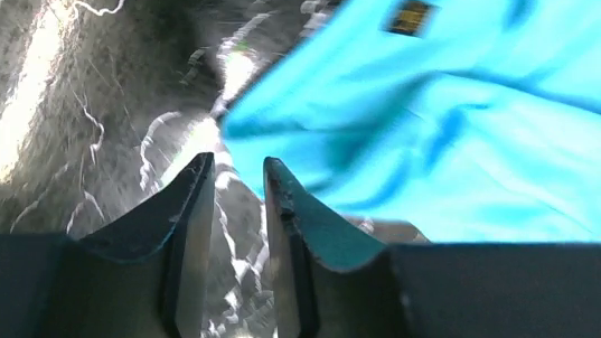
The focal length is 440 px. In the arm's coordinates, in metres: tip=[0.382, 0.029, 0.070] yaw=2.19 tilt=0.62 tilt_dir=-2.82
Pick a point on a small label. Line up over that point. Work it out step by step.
Small label: at (413, 13)
Spot straight below the gripper: (215, 122)
Error right in the picture ≈ 0.091 m
Error up in the picture ≈ 0.050 m
Picture right, in the arm's axes = (cos(yaw), sin(yaw)) = (cos(2.19), sin(2.19)) = (-0.580, 0.814)
Picture up, in the arm's axes = (-sin(yaw), cos(yaw)) = (-0.814, -0.580)
Move = error right × picture right + error up × picture up = 0.091 × (-0.580, 0.814) + 0.050 × (-0.814, -0.580) = (-0.093, 0.045) m
Target = tip + move = (0.382, 0.029) + (-0.093, 0.045) = (0.289, 0.074) m
Distance to move = √((-0.093)² + 0.045²) = 0.103 m
Already lined up (within 0.02 m)? 0.103 ≥ 0.02, so no
